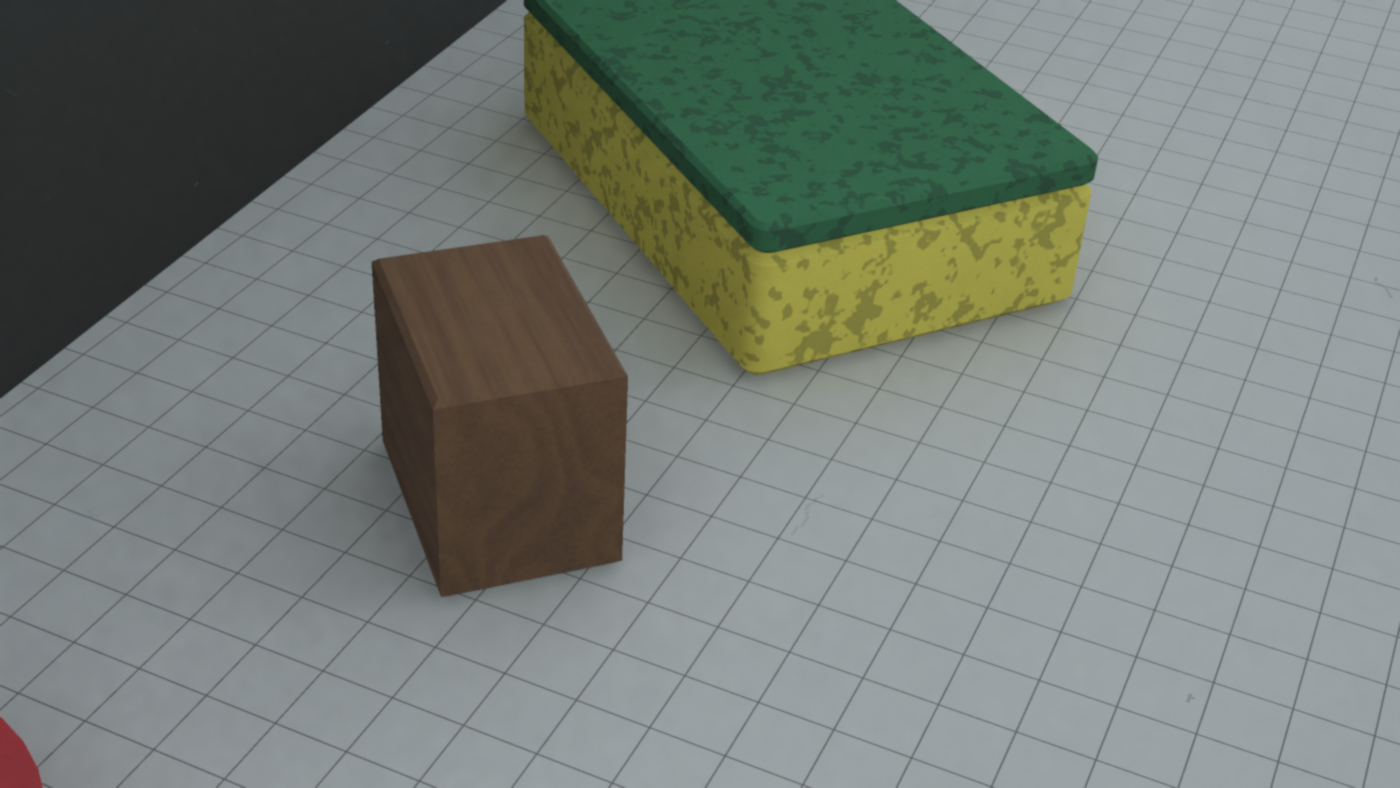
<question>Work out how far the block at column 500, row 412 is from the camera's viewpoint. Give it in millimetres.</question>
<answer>about 267 mm</answer>
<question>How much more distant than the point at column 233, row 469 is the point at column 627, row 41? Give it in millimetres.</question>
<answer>about 65 mm</answer>
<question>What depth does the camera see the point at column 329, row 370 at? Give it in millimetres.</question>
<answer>about 332 mm</answer>
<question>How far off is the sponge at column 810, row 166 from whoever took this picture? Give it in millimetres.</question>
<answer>about 334 mm</answer>
